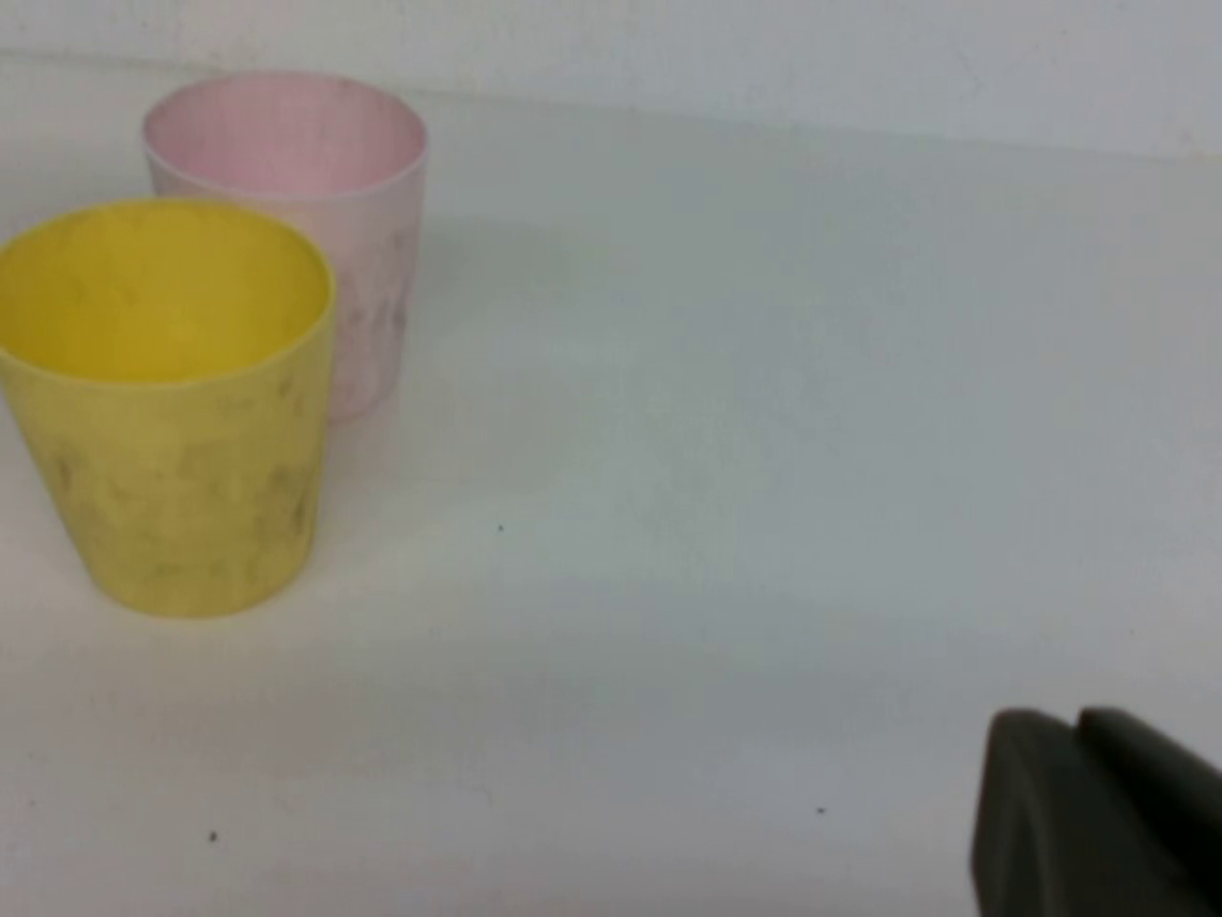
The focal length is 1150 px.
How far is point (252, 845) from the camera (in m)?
0.251
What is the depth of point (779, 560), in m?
0.336
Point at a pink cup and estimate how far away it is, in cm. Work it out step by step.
Pixel: (319, 151)
Endpoints: (227, 76), (407, 308)
Size in the image = √((407 - 227)² + (308 - 76)²) = 294 px
True size ≈ 8.2 cm
Depth = focal length × true size / size in the image = 1150 × 8.2 / 294 = 32.1 cm
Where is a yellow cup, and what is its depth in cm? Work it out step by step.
Pixel: (167, 325)
Endpoints: (167, 201), (167, 614)
Size in the image = 614 - 201 = 413 px
True size ≈ 10.1 cm
Depth = focal length × true size / size in the image = 1150 × 10.1 / 413 = 28.1 cm
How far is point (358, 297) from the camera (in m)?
0.324
